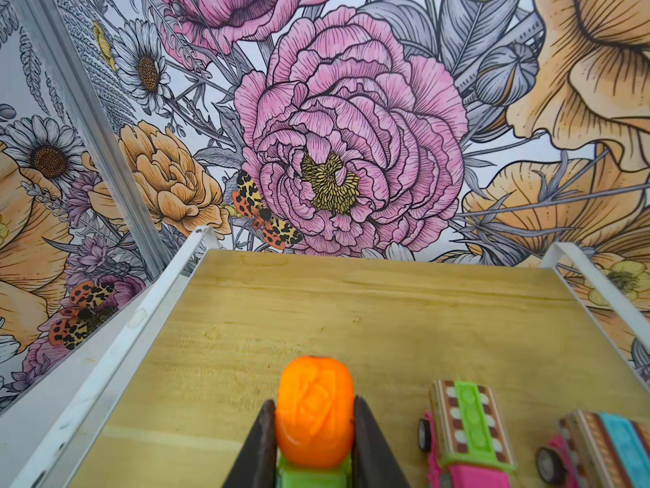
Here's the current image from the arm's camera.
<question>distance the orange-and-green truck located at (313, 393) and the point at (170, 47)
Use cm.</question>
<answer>50.1 cm</answer>
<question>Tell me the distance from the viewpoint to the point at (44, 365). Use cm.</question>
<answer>53.0 cm</answer>
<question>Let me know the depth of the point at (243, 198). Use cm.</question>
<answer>50.9 cm</answer>
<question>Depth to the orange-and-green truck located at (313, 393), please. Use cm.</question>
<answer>8.2 cm</answer>
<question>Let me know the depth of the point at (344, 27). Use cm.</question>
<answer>31.4 cm</answer>
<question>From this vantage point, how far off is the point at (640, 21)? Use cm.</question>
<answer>23.7 cm</answer>
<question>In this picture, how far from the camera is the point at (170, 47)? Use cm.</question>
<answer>40.5 cm</answer>
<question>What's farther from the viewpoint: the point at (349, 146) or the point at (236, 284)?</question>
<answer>The point at (349, 146)</answer>
